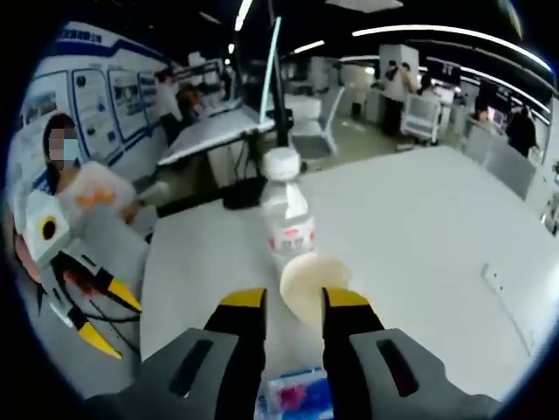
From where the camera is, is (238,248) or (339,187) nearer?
(238,248)

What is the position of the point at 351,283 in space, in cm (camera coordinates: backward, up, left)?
(-22.9, -10.8, -8.7)

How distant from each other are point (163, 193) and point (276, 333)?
0.893 meters

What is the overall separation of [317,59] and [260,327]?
4584 millimetres

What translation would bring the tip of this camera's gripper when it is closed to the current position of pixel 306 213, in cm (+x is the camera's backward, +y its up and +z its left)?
(-5.6, 4.7, -0.6)

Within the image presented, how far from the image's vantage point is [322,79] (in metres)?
3.458

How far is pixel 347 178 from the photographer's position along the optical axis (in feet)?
1.428

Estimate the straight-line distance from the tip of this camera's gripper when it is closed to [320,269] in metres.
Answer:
0.056

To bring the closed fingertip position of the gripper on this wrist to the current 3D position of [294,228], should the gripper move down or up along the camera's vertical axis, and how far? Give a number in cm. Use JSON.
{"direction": "up", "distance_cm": 3.3}

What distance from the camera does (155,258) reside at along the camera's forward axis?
28.7 cm

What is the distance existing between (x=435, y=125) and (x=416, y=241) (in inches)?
92.85

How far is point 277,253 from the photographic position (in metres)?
0.203

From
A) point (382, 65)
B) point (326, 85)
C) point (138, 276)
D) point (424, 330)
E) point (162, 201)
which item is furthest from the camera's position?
point (326, 85)

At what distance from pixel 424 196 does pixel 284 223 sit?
37.6cm

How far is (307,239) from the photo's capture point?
0.197 m

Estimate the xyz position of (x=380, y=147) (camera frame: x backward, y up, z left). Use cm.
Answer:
(-237.5, 84.3, -133.6)

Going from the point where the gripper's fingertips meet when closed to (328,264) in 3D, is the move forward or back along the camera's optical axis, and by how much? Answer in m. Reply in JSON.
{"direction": "forward", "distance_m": 0.049}

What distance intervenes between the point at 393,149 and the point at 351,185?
8.118 feet

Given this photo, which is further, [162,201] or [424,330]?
[162,201]

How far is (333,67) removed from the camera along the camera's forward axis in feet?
10.635

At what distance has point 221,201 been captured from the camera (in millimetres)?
411

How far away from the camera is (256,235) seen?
12.55 inches

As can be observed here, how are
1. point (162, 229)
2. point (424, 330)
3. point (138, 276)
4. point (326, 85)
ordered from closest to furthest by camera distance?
point (424, 330), point (138, 276), point (162, 229), point (326, 85)

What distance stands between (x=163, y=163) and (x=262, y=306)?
0.370 m

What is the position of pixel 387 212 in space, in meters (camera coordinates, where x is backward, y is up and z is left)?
(-0.331, -0.013, -0.195)

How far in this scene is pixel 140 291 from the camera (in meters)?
0.236

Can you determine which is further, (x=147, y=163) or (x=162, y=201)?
(x=147, y=163)
